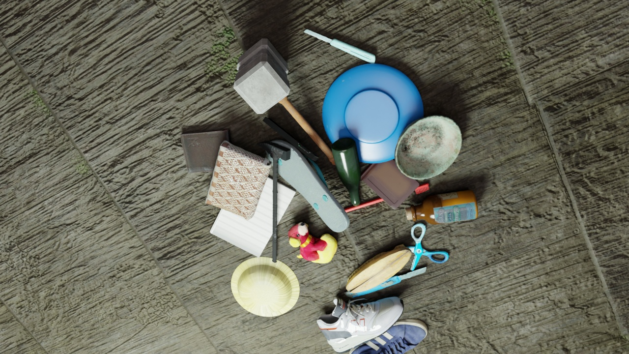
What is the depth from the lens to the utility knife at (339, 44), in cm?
96.8
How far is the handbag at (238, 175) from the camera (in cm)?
105.8
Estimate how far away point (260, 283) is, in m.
1.168
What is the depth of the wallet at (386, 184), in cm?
105.1
